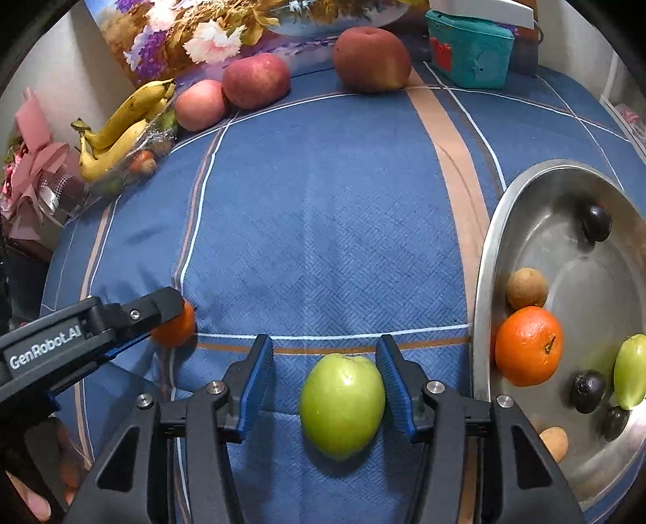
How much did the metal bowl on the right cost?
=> I can't tell the bowl's price from a photo.
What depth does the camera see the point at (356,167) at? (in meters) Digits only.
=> 0.157
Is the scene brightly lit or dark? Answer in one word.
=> Bright
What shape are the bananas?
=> Long and curved
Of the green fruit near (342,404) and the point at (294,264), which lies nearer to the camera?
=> green fruit near (342,404)
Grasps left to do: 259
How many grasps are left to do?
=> There are 259 grasps left to do.
